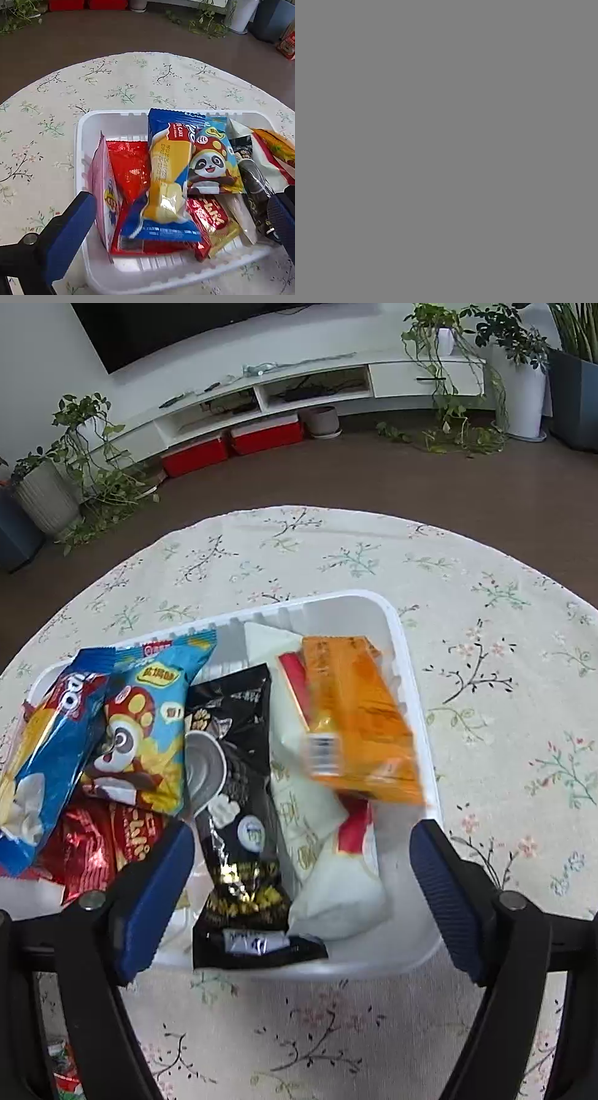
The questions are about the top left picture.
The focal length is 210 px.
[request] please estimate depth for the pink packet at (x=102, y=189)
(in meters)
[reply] Close to 0.174 m.
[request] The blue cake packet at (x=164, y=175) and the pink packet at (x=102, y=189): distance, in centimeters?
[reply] Somewhere around 5.4 cm.
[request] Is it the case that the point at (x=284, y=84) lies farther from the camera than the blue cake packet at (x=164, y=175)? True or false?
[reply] true
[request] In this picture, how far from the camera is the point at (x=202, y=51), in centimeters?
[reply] Roughly 137.9 cm.
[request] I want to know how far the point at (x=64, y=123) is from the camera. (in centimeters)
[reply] 26.5 cm from the camera.
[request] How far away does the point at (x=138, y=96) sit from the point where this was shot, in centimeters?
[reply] The depth is 30.9 cm.
